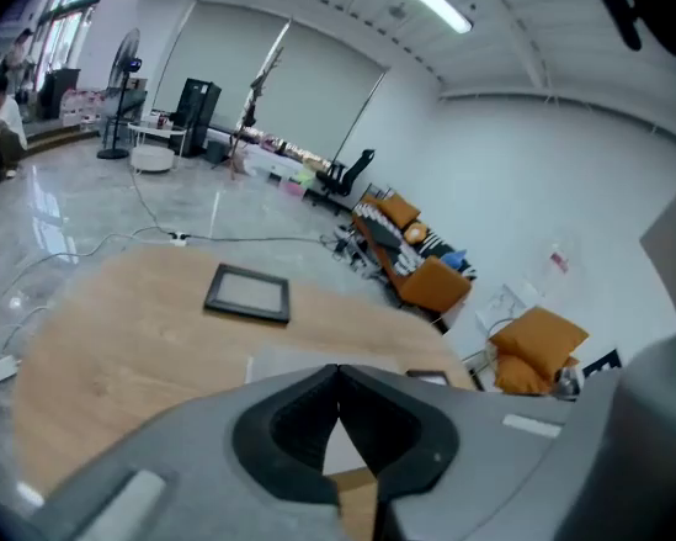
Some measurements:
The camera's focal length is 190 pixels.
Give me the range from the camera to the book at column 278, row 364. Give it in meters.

Depth: 0.259 meters.

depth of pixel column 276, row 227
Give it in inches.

Roughly 64.9 inches from the viewpoint.

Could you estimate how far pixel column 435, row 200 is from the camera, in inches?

Its depth is about 86.9 inches.

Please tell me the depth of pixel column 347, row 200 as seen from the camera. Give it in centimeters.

346.2 centimeters.

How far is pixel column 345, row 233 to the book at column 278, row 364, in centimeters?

I'd say 180.7 centimeters.

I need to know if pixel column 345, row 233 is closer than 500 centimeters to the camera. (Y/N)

Y

